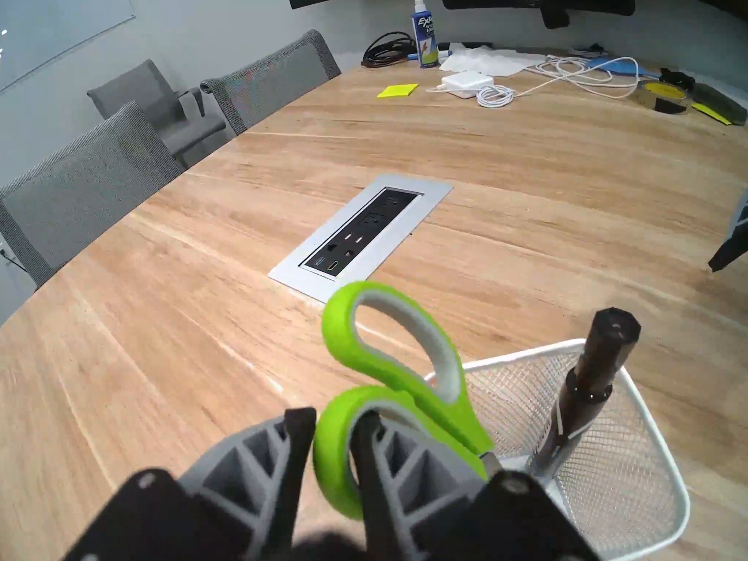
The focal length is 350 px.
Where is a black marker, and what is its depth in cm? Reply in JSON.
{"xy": [612, 338], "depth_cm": 9.9}
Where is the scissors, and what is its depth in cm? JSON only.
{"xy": [439, 411], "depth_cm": 12.8}
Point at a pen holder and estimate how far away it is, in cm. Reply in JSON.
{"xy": [618, 487], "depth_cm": 19.7}
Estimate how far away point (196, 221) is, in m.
0.594
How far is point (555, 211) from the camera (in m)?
0.381
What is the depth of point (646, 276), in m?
0.294
